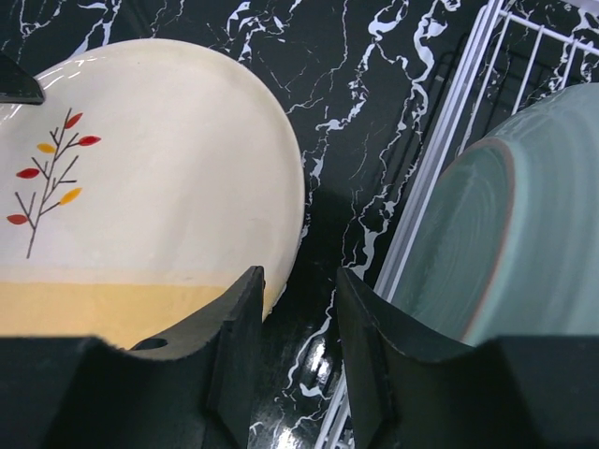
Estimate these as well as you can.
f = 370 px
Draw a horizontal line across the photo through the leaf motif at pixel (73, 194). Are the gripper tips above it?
no
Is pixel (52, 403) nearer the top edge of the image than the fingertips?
no
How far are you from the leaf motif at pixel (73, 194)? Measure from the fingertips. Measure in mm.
141
